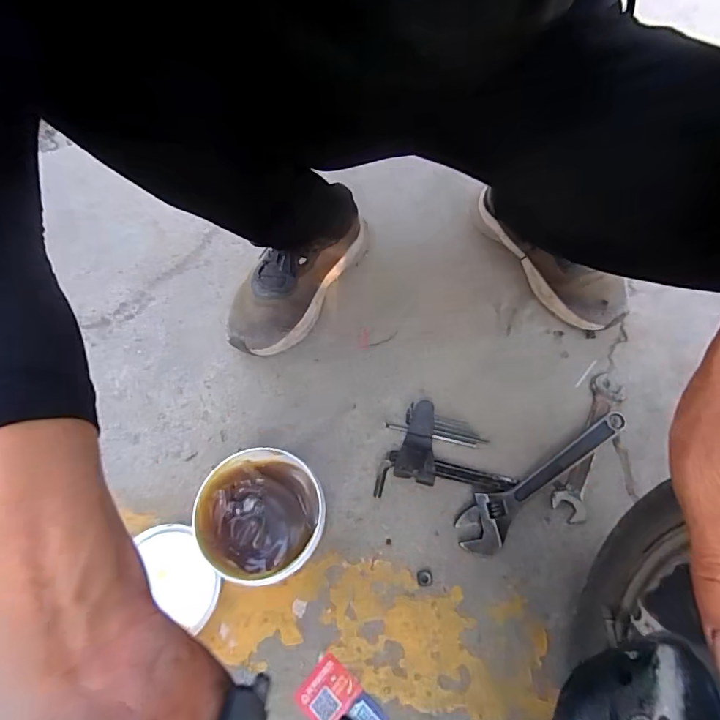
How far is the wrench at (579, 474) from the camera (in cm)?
54.7
